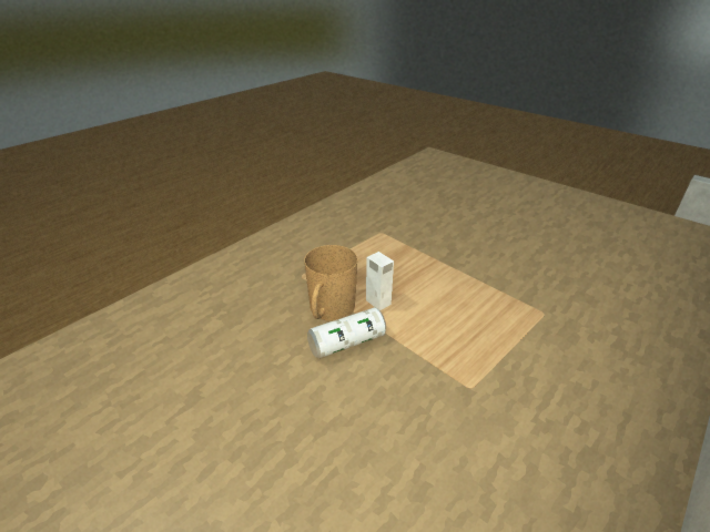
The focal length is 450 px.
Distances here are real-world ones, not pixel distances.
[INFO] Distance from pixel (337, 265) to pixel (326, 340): 19 cm
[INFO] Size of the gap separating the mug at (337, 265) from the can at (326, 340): 2 cm
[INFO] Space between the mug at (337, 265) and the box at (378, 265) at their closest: 2 cm
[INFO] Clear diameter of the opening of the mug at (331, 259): 10 cm
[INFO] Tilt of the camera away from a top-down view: 55 deg
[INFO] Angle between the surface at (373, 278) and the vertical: 0 deg
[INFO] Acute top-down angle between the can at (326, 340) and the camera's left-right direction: 27 deg
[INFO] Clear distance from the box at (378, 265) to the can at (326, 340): 4 cm
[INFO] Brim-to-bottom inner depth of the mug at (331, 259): 10 cm
